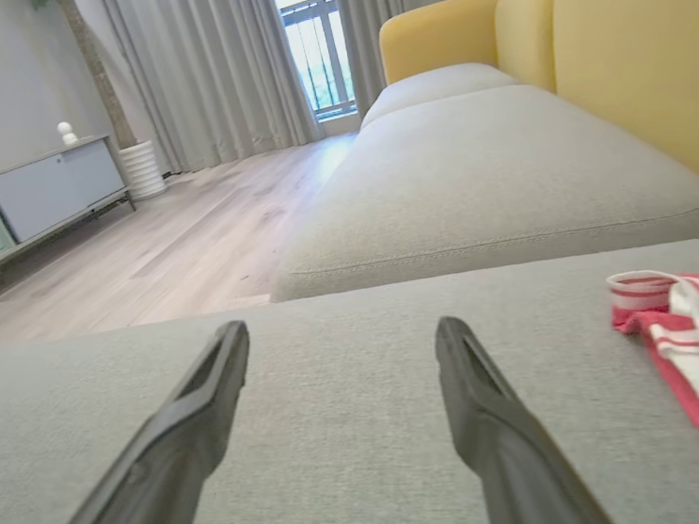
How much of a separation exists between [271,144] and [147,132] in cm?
98.3

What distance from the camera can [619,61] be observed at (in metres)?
0.88

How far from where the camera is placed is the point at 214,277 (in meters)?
1.59

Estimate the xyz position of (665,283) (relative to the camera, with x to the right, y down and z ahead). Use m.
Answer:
(0.163, 0.011, 0.241)

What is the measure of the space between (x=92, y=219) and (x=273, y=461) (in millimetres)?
3378

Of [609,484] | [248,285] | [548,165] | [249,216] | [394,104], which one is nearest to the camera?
[609,484]

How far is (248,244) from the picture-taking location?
1.83m

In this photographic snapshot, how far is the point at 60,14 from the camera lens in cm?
312.4

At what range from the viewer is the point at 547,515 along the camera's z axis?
0.06 meters

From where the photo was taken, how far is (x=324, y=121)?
12.470 ft

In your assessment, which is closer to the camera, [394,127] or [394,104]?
[394,127]

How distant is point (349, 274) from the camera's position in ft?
1.88

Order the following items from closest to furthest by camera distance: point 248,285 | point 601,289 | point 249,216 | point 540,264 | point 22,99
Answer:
1. point 601,289
2. point 540,264
3. point 248,285
4. point 249,216
5. point 22,99

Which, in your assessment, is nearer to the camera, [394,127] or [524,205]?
[524,205]

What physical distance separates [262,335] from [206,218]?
84.42 inches

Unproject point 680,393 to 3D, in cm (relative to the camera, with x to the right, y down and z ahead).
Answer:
(15.4, 6.1, 21.3)

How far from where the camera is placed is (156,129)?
387.2 centimetres

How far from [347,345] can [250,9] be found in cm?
375.2

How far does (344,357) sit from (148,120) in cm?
401.9

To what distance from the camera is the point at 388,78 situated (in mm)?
2737

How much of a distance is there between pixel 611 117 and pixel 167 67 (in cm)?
357.1

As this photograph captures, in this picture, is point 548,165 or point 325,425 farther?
point 548,165

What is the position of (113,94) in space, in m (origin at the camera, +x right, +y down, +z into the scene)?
(-1.626, -1.150, 3.205)
